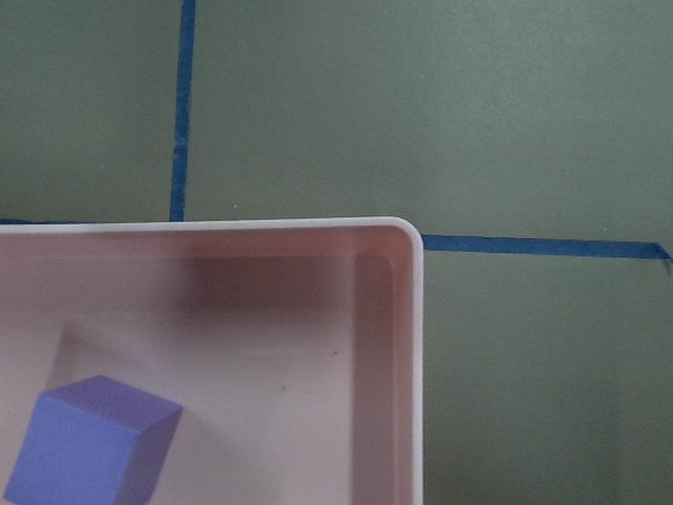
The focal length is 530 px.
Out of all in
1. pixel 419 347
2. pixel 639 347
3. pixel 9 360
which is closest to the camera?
pixel 419 347

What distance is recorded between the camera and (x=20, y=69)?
372 millimetres

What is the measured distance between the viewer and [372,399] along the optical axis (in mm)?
334

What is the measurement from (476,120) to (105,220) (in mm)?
256

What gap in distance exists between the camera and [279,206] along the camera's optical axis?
349 mm

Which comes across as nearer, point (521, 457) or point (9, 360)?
point (521, 457)

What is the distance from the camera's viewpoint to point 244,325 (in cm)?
34.4

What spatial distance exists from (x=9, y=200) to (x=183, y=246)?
150mm

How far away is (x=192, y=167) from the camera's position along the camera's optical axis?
35.6cm

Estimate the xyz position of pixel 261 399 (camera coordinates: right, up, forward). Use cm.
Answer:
(-4.8, -9.4, 34.0)

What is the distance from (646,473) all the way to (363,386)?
0.18 m

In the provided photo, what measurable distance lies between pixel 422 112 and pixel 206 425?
24.7 centimetres

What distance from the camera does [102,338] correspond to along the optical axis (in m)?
0.35

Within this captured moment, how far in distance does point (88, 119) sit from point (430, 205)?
0.24m

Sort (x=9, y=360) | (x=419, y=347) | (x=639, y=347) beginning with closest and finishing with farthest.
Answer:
(x=419, y=347), (x=639, y=347), (x=9, y=360)

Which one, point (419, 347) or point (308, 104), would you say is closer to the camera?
point (419, 347)

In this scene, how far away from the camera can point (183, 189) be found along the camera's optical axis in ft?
1.17

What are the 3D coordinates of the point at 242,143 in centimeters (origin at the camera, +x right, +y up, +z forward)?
(-6.3, 7.3, 35.5)

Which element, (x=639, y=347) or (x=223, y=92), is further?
(x=223, y=92)

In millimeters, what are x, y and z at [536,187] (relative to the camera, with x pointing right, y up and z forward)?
(128, 42, 336)

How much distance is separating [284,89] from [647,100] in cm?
23.4

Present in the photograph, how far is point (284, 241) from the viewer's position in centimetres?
28.9

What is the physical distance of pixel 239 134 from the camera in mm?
355
